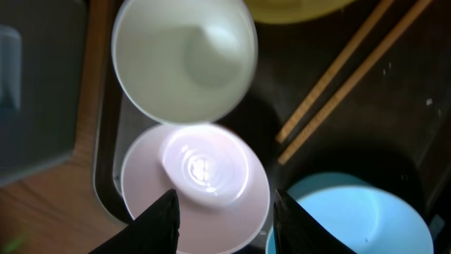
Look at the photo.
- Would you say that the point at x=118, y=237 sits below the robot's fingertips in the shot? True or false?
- true
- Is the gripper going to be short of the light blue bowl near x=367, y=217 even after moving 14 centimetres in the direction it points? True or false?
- false
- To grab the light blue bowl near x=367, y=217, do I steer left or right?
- right
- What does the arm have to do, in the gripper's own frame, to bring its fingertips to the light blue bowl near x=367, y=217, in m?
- right: 0.133 metres; down: 0.094 metres; forward: 0.086 metres
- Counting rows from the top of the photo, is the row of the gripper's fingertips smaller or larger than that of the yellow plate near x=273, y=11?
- larger
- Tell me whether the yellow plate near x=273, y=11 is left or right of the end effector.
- right
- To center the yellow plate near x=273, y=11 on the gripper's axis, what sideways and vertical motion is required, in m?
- right: 0.038 metres; up: 0.078 metres
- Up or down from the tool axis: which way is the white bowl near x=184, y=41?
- up
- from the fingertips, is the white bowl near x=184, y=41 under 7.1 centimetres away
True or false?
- false
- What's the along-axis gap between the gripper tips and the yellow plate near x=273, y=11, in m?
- approx. 0.126 metres
